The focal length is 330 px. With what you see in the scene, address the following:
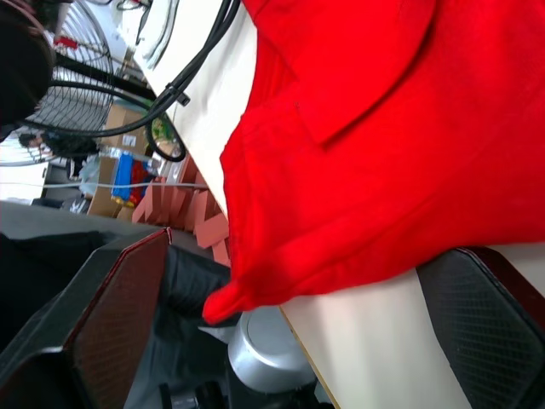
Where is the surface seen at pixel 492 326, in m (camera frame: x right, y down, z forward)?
(0.042, 0.024, 0.063)

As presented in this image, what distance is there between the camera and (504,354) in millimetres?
60

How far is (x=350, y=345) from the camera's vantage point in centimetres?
11.4

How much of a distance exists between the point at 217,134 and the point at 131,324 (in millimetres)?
175

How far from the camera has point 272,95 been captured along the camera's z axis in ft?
0.556

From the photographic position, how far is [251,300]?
0.114m

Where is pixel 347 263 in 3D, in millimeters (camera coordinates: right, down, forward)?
(22, 19, 101)

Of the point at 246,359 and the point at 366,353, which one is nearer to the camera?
the point at 366,353

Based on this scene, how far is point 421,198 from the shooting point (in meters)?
0.084

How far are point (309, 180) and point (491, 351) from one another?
0.079 meters

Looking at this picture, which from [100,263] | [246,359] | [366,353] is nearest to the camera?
[100,263]

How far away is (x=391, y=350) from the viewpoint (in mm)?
102

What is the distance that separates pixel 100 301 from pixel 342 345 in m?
0.086

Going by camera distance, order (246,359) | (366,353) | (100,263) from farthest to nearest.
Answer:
(246,359) > (366,353) > (100,263)

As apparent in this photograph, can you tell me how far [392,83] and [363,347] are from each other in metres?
0.085

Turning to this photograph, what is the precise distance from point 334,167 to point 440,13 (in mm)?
54

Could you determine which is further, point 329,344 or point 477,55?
point 329,344

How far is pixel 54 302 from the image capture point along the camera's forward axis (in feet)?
0.199

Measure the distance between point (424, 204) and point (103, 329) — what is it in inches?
3.02

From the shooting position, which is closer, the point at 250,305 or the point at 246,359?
the point at 250,305

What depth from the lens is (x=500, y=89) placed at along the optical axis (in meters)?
0.077

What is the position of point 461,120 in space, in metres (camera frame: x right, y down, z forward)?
(0.047, -0.021, 0.083)

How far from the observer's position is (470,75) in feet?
0.275
